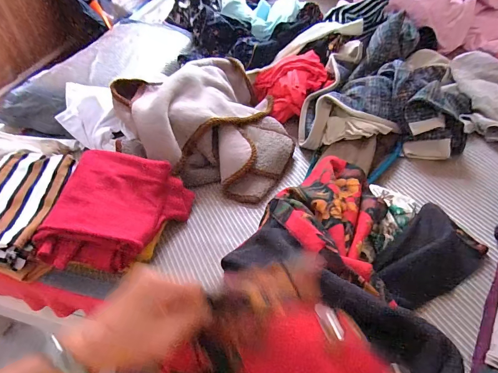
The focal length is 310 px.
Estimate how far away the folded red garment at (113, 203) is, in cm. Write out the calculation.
Edges: (48, 213), (190, 212)
True size ≈ 28.1 cm
Size in the image = √((190 - 48)² + (213 - 212)²) = 142 px
Distance from the camera = focal length · true size / size in the image = 310 · 28.1 / 142 = 61.3 cm
